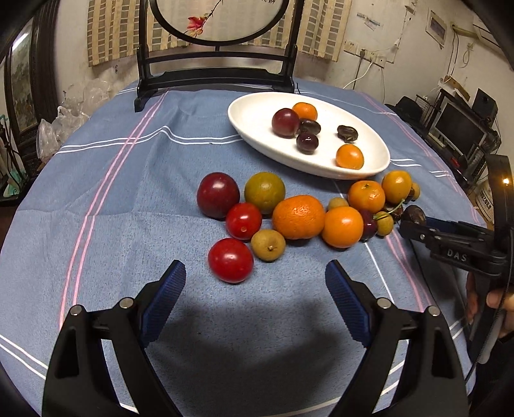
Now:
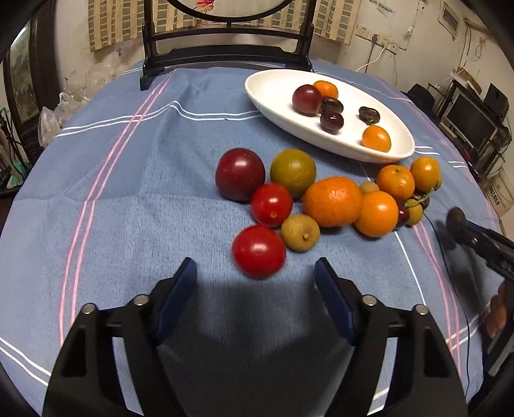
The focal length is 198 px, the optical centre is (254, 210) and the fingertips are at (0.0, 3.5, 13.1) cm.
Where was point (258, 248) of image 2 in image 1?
[229, 258]
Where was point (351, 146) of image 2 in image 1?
[321, 166]
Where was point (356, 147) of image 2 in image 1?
[326, 167]
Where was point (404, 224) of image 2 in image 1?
[374, 235]
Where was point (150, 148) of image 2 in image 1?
[142, 172]
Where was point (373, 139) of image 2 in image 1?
[346, 157]
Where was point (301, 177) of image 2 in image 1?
[269, 197]
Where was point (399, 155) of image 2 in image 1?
[372, 171]
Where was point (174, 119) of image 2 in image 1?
[164, 143]
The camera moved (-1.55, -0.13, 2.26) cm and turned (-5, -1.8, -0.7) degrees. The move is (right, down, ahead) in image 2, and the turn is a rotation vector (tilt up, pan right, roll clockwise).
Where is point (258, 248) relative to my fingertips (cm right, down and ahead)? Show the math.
Match in image 1: (229, 258)
Lens distortion: small
Corrected for the turn = (229, 258) rotated by (5, 1.8, 0.7) degrees = (235, 240)
Parallax in x = 235 - 258 = -23 px
Pixels from centre = 235 - 254 = -19 px
Depth = (focal length * move right - pixels from centre * move ahead) / parallax = (198 * (-1.55) - (-19) * 2.26) / (-23) = (-306.9 - (-42.94)) / (-23) = -263.96 / (-23) = 11.5 cm
Right of the camera = (x - centre x) * depth / focal length = (258 - 254) * 11.5 / 198 = 0.2 cm
Down from the camera = (y - centre y) * depth / focal length = (248 - 210) * 11.5 / 198 = 2.2 cm
From the fingertips = (right, down, depth) - fingertips = (0.2, 2.2, 11.5) - (0.0, 3.5, 13.1) = (0.2, -1.3, -1.6) cm
Would closing now pinch that exact spot? maybe
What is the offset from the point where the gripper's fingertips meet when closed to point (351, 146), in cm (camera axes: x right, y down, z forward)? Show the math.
Match in image 1: (321, 166)
Lens distortion: too large to triangulate
Estimated depth ≈ 15.3 cm
Right of the camera ≈ 8.5 cm
Down from the camera ≈ -5.7 cm
From the fingertips = (right, down, depth) - fingertips = (8.5, -5.7, 15.3) - (0.0, 3.5, 13.1) = (8.5, -9.2, 2.2) cm
Would closing now pinch that exact spot? no
